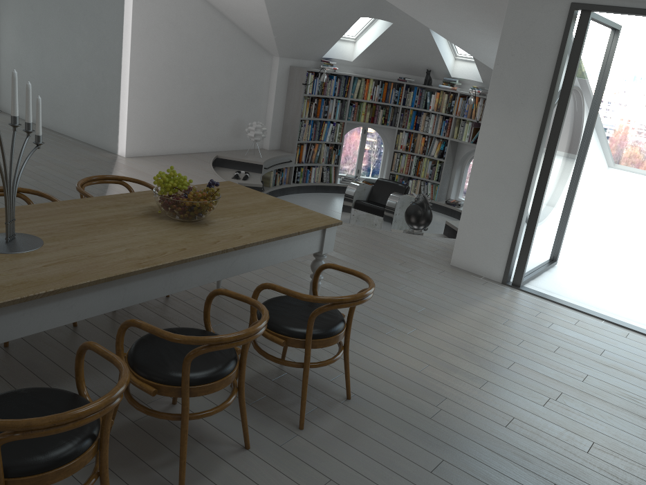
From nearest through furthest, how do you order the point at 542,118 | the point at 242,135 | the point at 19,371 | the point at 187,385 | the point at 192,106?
1. the point at 187,385
2. the point at 19,371
3. the point at 542,118
4. the point at 192,106
5. the point at 242,135

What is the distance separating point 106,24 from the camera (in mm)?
7843

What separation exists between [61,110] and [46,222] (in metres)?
6.50

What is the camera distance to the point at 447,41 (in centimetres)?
972

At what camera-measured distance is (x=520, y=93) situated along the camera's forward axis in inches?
202

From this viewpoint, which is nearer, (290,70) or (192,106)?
(192,106)

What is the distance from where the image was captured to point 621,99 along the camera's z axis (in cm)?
2031

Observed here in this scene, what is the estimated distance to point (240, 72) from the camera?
30.1ft

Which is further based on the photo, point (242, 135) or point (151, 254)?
point (242, 135)

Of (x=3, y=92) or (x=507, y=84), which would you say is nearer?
(x=507, y=84)

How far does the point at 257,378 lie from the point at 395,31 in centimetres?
734

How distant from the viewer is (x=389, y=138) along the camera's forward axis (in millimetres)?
10918

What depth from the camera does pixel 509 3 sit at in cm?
506

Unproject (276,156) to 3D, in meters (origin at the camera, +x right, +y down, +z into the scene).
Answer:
(-0.73, -1.34, 9.59)

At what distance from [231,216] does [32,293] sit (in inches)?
55.9

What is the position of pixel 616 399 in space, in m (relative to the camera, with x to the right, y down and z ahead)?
(1.83, 0.98, 3.80)

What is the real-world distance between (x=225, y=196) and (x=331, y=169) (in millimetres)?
6806

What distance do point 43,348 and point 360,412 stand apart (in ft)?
5.86

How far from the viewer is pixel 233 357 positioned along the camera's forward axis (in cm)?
269

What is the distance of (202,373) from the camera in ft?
8.28

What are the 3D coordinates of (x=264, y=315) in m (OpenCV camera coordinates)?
(-0.24, 0.30, 2.57)

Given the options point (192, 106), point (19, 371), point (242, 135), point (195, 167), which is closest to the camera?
point (19, 371)

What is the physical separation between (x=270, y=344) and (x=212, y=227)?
0.93 metres
